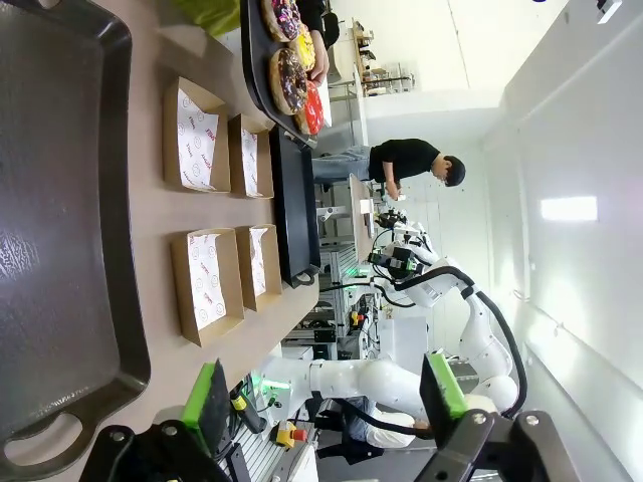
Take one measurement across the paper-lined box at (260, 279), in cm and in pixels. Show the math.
Physical span ≈ 15.2 cm
Edges: (255, 226), (263, 308)
Span in pixels = √((263 − 255)² + (308 − 226)²) = 82 px
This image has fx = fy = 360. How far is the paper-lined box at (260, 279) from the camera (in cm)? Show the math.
Distance from the camera = focal length × physical span / span in pixels = 360 × 15.2 / 82 = 66.7 cm
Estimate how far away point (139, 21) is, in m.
0.349
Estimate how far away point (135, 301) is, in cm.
31.8
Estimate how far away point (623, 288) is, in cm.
178.6
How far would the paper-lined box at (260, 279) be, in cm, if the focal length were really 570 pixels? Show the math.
Distance from the camera = focal length × physical span / span in pixels = 570 × 15.2 / 82 = 105.7 cm
